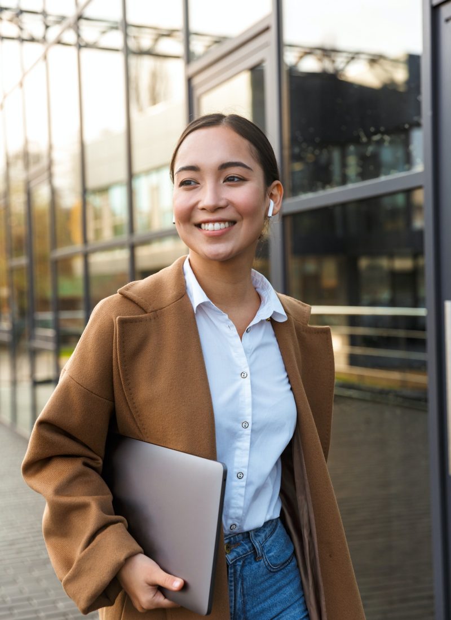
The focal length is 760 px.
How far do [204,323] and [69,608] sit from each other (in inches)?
146

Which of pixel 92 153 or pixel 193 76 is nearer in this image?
pixel 193 76

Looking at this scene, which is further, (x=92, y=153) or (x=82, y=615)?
(x=92, y=153)

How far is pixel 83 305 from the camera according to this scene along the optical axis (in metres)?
8.53

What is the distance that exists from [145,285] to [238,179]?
1.10 feet

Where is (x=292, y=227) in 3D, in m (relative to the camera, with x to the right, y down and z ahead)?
(0.39, -0.48, 4.46)

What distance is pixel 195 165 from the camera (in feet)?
5.85

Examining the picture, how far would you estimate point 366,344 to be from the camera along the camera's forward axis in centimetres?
973

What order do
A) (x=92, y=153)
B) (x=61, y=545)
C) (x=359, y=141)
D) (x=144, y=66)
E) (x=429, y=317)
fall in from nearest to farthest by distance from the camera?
(x=61, y=545) < (x=429, y=317) < (x=359, y=141) < (x=144, y=66) < (x=92, y=153)

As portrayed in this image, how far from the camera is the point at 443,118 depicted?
305 centimetres

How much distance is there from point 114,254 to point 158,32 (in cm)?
213

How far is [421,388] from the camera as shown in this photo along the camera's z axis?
726cm

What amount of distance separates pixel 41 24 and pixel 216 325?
888cm

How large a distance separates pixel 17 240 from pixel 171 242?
661cm

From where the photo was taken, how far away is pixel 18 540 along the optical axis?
6324 millimetres

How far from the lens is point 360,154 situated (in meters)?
4.00

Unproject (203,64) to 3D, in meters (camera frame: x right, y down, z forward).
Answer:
(-0.15, -1.69, 5.25)

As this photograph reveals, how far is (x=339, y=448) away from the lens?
16.4 feet

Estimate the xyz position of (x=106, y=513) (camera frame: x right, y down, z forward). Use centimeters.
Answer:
(-26, 44, 164)

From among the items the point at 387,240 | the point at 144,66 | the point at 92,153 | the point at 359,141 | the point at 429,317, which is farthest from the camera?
the point at 387,240

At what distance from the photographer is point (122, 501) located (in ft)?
5.73

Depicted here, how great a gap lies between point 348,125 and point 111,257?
12.5ft

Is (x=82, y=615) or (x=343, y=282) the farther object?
(x=343, y=282)
